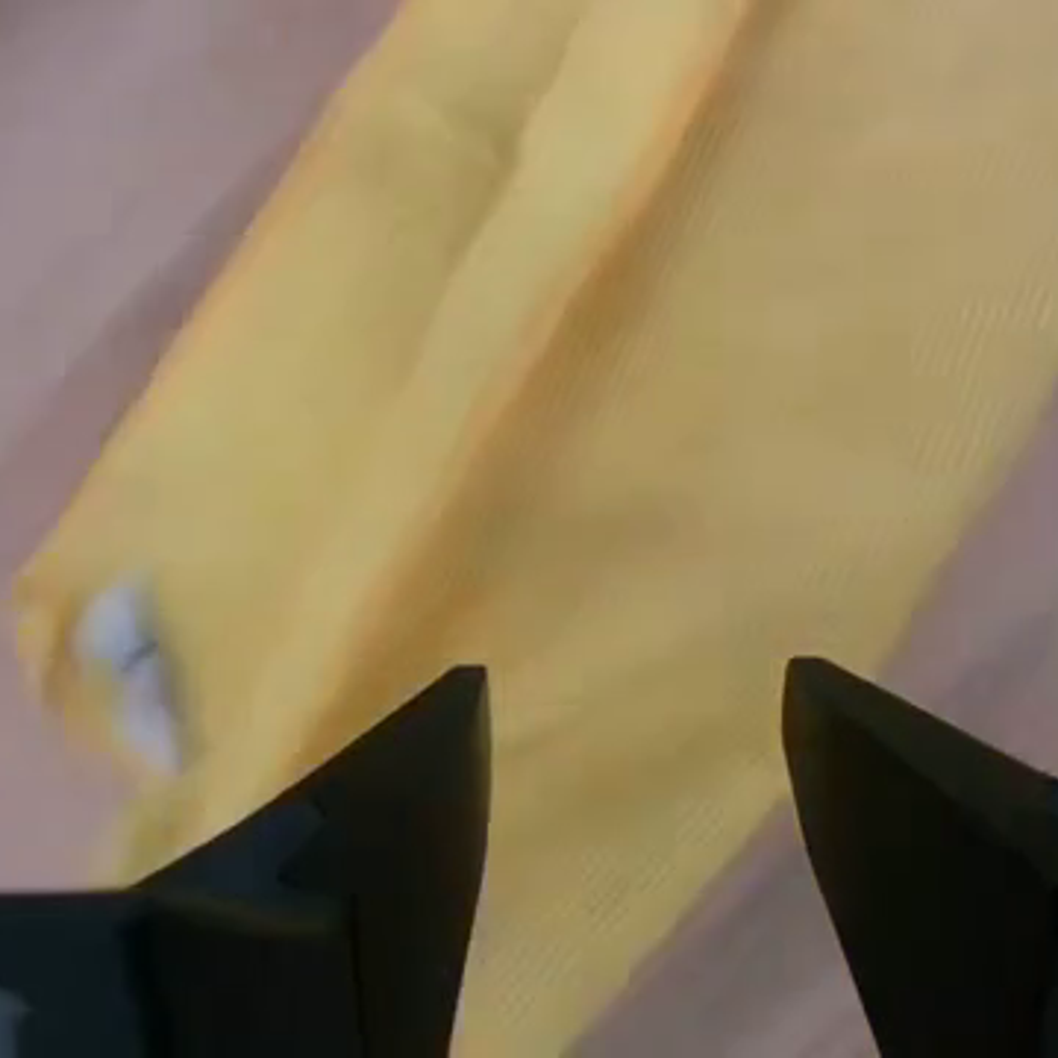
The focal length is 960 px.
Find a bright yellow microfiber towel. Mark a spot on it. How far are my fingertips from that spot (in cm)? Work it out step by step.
Where the fingertips would meet: at (632, 705), depth ~ 11.0 cm
Bright yellow microfiber towel: at (577, 424), depth ~ 18.8 cm
Ahead = object depth - fingertip depth = 18.8 - 11.0 = 7.8 cm
Right of the fingertips ~ -0.4 cm
Down from the fingertips ~ -4.1 cm
Total distance = sqrt(ahead**2 + right**2 + down**2) = sqrt(7.8**2 + (-0.4)**2 + (-4.1)**2) = 8.8 cm
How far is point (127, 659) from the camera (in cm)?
19.7
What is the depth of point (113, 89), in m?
0.206
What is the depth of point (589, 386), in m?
0.188
